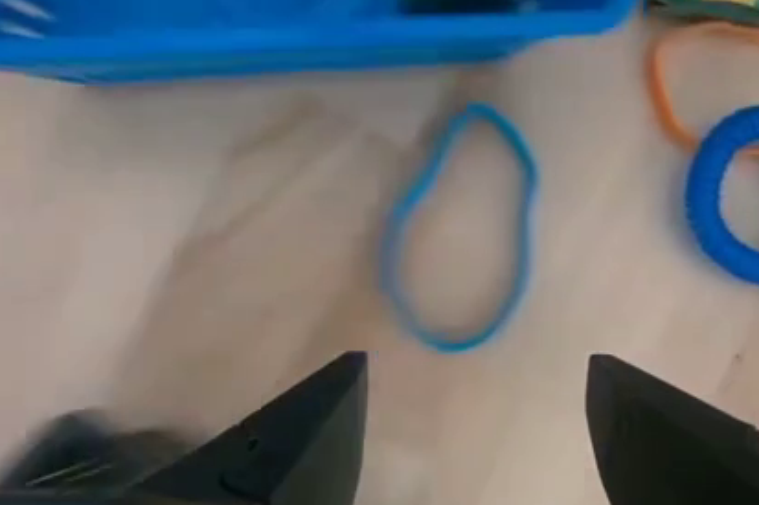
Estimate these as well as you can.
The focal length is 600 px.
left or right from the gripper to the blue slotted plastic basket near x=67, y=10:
left
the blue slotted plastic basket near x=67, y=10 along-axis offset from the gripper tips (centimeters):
8.4
